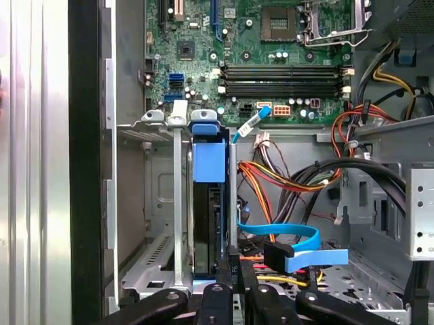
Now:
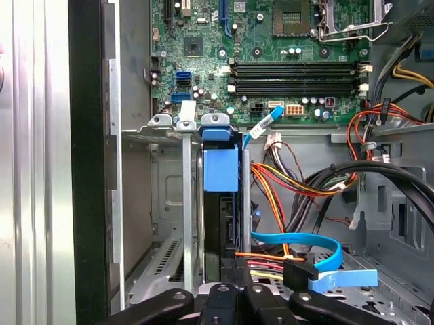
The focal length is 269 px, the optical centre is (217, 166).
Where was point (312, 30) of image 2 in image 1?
[298, 36]
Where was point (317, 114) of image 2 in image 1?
[303, 114]
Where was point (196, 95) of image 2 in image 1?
[188, 95]
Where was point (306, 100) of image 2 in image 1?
[293, 101]
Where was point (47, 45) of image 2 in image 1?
[44, 46]
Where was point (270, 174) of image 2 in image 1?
[259, 171]
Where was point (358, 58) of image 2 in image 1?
[341, 62]
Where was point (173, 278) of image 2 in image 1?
[164, 268]
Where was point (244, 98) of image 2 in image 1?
[234, 99]
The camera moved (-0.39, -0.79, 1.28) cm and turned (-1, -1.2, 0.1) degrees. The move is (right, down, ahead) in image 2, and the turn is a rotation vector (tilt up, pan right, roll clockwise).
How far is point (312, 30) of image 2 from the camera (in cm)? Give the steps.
In image 1: (298, 36)
Lens distortion: small
Corrected for the turn = (298, 36) rotated by (1, 1.2, -0.1) degrees = (305, 29)
Parallax in x = 305 - 312 = -7 px, too small to triangulate
Depth by eye: about 29.4 cm
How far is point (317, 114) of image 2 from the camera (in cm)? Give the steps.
In image 1: (303, 114)
Lens distortion: small
Corrected for the turn = (303, 114) rotated by (1, 1.2, -0.1) degrees = (309, 109)
Parallax in x = 309 - 317 = -8 px, too small to triangulate
Depth by eye: about 29.3 cm
